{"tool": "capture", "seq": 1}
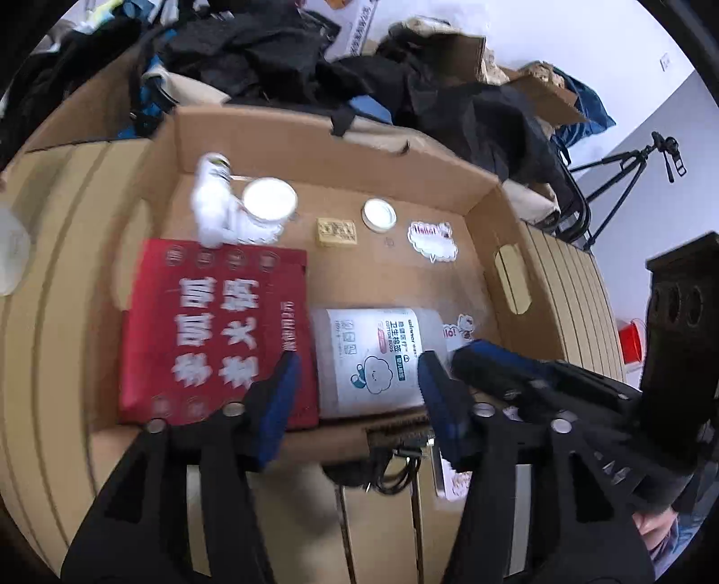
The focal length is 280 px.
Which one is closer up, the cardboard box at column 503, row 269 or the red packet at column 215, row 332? red packet
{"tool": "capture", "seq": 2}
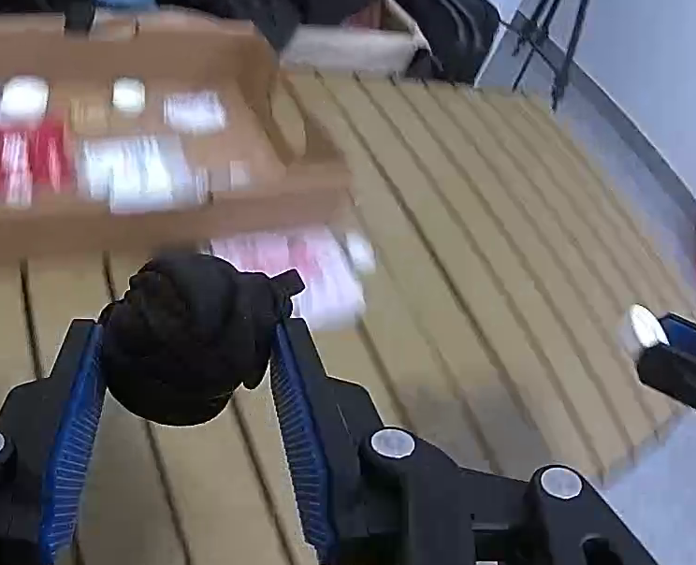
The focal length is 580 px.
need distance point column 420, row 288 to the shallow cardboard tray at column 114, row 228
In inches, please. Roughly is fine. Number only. 10
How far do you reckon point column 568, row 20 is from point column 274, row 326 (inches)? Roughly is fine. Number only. 78
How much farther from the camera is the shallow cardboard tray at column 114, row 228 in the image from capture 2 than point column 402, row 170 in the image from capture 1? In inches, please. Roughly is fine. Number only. 4
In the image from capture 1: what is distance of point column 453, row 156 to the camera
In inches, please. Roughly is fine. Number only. 9
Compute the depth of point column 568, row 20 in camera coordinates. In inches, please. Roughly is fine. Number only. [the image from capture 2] 68
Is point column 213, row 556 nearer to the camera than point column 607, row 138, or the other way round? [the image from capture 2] point column 213, row 556
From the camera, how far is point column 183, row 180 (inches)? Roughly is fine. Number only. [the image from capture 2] 15
